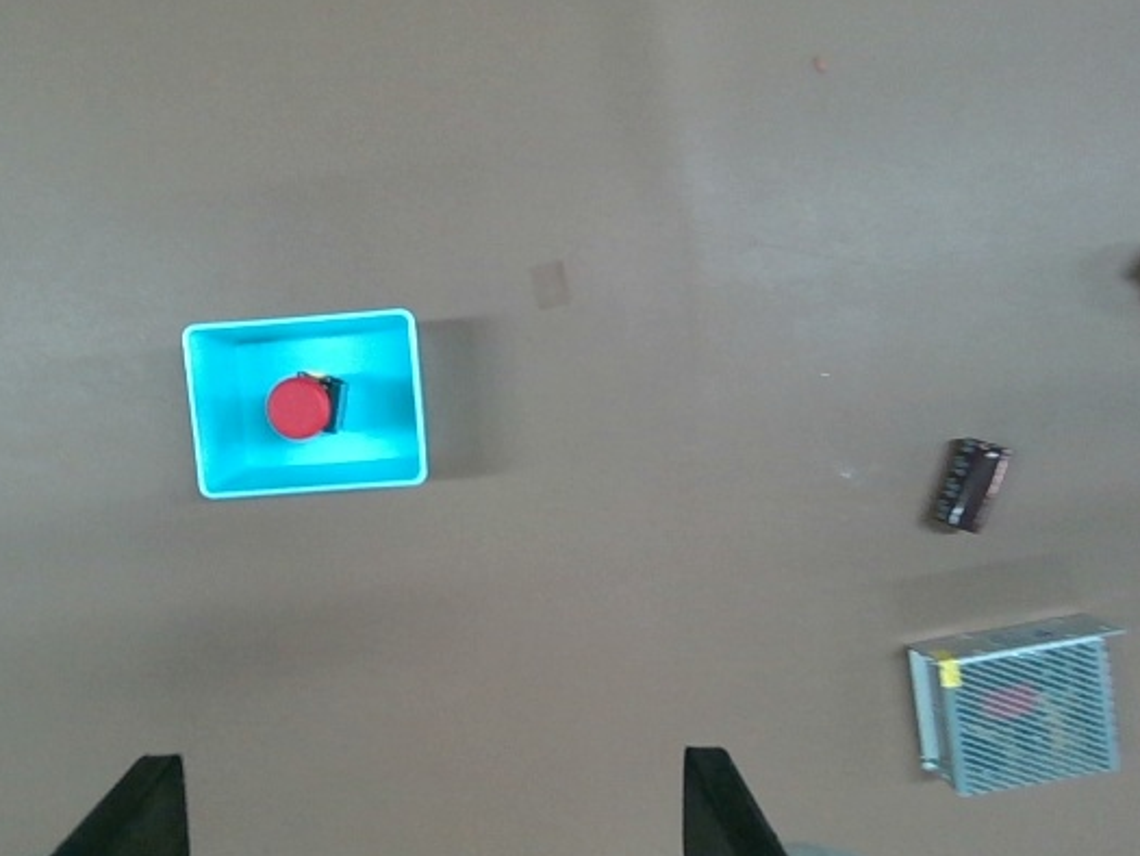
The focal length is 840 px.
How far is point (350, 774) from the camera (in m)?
0.619
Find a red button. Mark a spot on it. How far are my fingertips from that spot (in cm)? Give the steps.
Where the fingertips would meet: pixel (440, 771), depth ≈ 16.4 cm
Red button: pixel (300, 405), depth ≈ 46.4 cm
Ahead = object depth − fingertip depth = 46.4 − 16.4 = 30.0 cm
Right of the fingertips ≈ -9.6 cm
Down from the fingertips ≈ -8.8 cm
Straight-line distance = √(ahead² + right² + down²) = √(30.0² + (-9.6)² + (-8.8)²) = 32.7 cm
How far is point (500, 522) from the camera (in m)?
0.596
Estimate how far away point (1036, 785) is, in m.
0.608
